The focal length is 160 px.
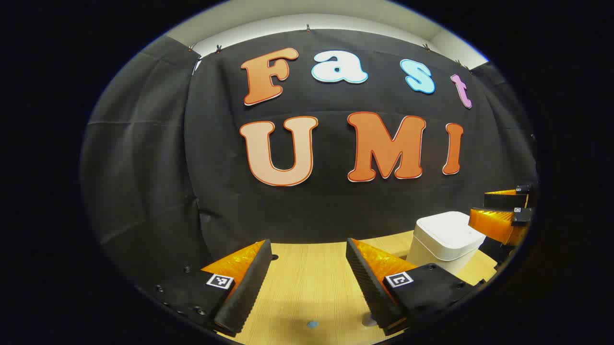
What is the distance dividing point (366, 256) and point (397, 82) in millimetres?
821

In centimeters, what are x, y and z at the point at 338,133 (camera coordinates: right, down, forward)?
(12.2, -18.7, 56.1)

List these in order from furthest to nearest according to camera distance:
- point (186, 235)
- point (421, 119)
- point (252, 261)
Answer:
point (421, 119) → point (186, 235) → point (252, 261)

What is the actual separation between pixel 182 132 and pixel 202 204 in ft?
1.24

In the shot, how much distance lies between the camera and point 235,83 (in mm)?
575

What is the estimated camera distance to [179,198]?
0.42 m

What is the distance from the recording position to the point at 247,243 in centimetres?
61.8

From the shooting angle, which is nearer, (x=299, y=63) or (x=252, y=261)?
(x=252, y=261)

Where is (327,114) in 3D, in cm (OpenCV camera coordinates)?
(8.3, -27.9, 55.5)

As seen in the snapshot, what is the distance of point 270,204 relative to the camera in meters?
0.61

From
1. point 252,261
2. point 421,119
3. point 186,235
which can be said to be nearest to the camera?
point 252,261

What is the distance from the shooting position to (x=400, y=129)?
53.2 cm

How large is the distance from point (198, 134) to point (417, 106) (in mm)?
1021

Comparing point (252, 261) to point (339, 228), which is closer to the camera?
point (252, 261)

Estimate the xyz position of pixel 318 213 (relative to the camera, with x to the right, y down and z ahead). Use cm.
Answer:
(4.8, 17.4, 61.3)

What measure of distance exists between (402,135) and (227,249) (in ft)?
3.10

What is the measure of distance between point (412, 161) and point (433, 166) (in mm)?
150

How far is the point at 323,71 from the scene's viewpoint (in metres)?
0.53

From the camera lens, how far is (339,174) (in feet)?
1.91

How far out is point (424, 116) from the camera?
0.52 m

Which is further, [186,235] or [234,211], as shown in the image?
[234,211]

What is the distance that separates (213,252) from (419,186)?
0.98 meters

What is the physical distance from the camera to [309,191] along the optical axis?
599 millimetres
